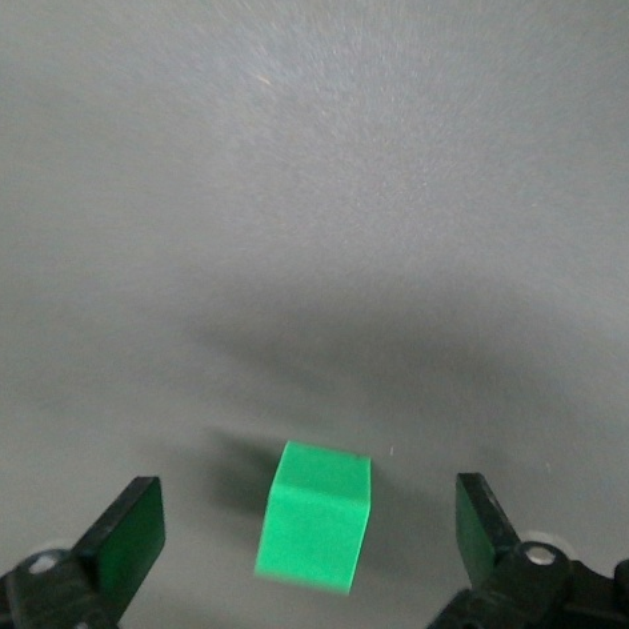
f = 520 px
Is the green cube small enough across to fit a 1.5 centimeters opening? (yes/no)

no

What's the overall length of the green cube in centimetres?

about 4.7 centimeters

Say the depth of the green cube. In centimetres, please.

about 16.9 centimeters

